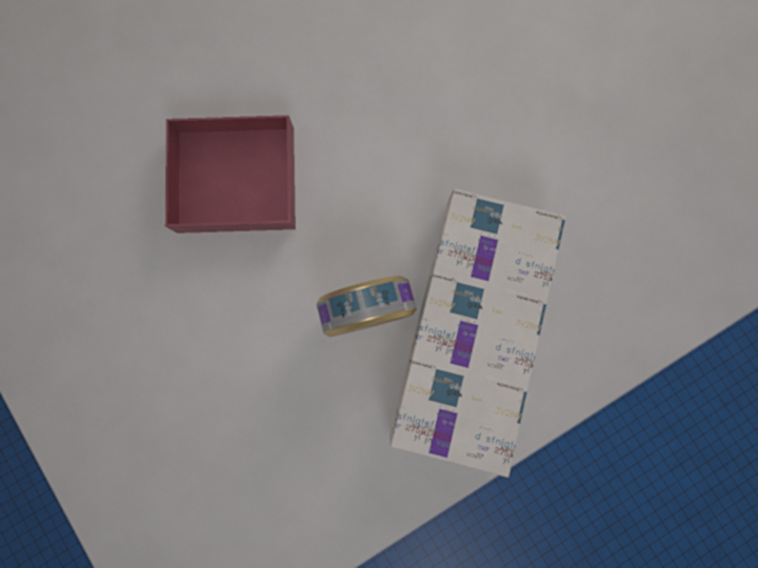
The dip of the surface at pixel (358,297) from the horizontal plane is 6°.
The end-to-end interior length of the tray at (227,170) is 11.1 centimeters.
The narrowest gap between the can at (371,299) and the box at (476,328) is 0.6 centimeters.
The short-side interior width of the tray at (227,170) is 9.9 centimeters.
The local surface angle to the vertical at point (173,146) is 1°.
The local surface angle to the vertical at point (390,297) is 60°.
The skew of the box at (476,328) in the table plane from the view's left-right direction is 76°.
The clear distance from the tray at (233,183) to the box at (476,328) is 13.7 centimeters.
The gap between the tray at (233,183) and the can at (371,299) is 7.7 centimeters.
